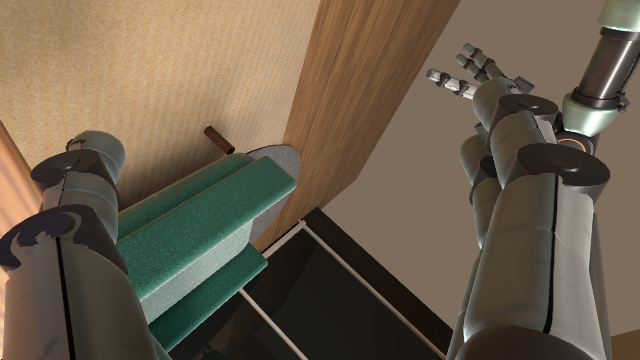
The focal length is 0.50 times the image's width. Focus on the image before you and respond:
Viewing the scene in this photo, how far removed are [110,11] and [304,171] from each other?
2777 millimetres

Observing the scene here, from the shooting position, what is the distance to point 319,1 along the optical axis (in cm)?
185.7

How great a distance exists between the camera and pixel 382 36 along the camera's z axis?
9.516 ft

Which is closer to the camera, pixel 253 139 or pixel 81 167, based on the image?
pixel 81 167

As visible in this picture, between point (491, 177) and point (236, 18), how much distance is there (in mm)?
1615

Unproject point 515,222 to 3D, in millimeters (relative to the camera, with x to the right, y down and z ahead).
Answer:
(35, 8, 59)

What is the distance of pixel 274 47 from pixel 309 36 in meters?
0.301

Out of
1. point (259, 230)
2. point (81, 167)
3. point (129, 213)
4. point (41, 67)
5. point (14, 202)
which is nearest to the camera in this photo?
point (81, 167)

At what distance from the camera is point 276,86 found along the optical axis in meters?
2.102

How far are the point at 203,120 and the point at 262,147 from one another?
757 millimetres

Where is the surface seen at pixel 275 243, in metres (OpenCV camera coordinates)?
(-0.641, 0.915, 4.719)

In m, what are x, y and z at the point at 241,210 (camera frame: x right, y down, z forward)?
(-0.352, 0.137, 1.468)

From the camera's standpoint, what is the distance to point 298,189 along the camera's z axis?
405.0 centimetres

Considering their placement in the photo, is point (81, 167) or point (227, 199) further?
point (227, 199)

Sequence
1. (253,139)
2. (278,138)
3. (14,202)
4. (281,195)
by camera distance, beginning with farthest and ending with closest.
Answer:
(278,138), (253,139), (281,195), (14,202)

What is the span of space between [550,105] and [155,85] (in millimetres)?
1551

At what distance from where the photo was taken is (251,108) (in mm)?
2052

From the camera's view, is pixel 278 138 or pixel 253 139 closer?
pixel 253 139

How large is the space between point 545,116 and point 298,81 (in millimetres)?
2333

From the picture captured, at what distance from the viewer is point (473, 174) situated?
0.121m

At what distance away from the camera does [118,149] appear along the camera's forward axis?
0.120m

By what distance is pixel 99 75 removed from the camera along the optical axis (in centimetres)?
117.8

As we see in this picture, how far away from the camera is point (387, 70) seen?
3614 millimetres
